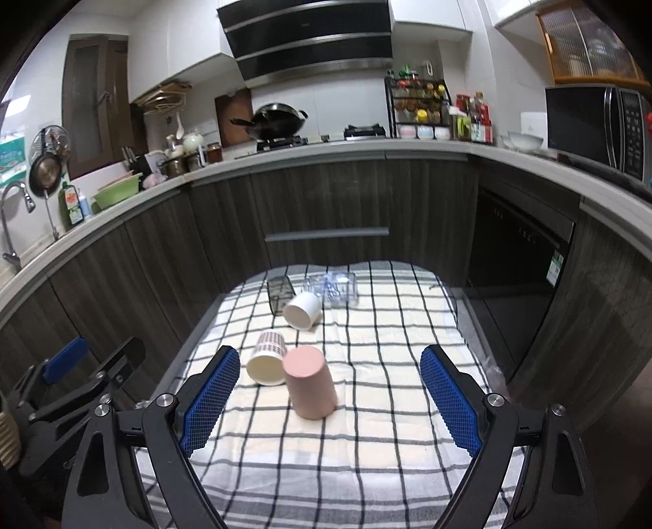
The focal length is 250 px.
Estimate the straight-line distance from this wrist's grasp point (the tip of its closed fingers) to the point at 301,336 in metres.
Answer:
0.403

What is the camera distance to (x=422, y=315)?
0.525m

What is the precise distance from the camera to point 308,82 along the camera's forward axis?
3.920 feet

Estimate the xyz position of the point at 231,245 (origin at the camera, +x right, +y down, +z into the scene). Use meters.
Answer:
(-0.519, -0.177, 1.240)

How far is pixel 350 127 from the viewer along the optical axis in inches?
42.18

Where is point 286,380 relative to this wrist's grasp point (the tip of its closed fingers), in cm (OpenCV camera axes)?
(-6.1, 10.3, 19.3)

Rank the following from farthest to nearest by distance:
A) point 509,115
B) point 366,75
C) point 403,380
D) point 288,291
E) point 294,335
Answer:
point 366,75 → point 509,115 → point 288,291 → point 294,335 → point 403,380

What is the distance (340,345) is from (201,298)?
1.049m

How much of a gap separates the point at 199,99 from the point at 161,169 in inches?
22.24

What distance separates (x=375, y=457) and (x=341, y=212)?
0.966 m

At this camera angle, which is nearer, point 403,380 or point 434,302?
point 403,380

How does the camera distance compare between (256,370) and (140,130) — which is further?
(140,130)

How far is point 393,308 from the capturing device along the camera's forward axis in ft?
1.828

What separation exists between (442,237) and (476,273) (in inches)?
9.09

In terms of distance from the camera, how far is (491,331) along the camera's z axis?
845mm

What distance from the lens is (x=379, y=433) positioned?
12.42 inches

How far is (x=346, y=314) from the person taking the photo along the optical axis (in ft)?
1.840

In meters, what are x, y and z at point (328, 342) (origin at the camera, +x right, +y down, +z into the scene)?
(-0.004, 0.128, 0.495)

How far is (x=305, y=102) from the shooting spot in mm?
1274

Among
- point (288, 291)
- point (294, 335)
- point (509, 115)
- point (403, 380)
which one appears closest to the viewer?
point (403, 380)

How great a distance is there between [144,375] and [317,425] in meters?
0.888

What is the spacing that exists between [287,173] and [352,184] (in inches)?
11.29

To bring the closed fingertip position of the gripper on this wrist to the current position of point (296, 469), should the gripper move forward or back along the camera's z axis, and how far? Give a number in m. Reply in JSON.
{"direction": "forward", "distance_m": 0.149}

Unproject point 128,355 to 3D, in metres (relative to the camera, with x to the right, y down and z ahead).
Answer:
(-0.127, 0.048, 0.114)

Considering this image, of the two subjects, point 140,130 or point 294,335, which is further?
point 140,130

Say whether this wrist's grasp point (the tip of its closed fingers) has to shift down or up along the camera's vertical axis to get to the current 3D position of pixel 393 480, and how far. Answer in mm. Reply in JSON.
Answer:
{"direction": "down", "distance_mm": 232}

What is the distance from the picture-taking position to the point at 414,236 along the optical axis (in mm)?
1089
